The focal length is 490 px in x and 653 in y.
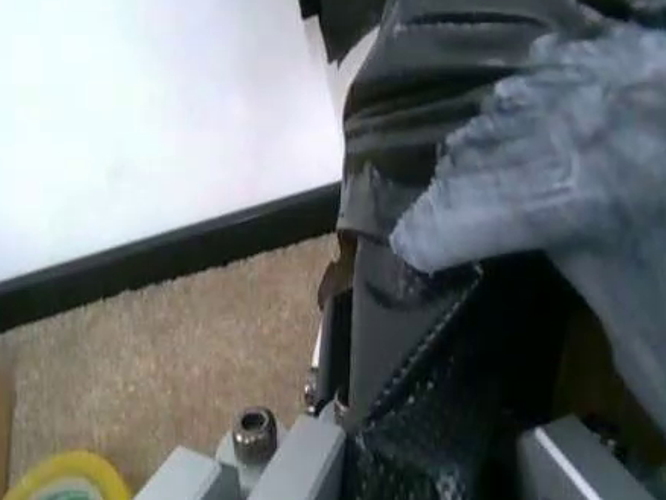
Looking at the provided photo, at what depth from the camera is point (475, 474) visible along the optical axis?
0.264ft

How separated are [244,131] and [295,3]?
0.337 ft

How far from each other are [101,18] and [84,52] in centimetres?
2.7

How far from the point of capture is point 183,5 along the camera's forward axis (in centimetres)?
38.1

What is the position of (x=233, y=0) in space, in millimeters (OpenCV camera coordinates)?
(-76, -143, 387)

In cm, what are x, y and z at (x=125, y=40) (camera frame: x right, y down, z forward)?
(-15.8, -12.0, 38.7)

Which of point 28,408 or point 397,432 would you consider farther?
point 28,408

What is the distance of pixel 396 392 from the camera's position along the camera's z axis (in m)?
0.086

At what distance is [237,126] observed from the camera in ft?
1.491

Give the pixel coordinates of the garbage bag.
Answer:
[584, 172]

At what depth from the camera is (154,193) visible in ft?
1.567

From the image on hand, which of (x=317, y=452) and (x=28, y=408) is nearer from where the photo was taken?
(x=317, y=452)

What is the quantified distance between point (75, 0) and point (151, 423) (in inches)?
10.84

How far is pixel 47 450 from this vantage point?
0.459m

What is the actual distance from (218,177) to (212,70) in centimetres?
8.8

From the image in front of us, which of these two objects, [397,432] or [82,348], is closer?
[397,432]

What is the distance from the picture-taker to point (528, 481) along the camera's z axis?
0.267 ft

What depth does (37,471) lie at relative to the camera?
16.12 inches
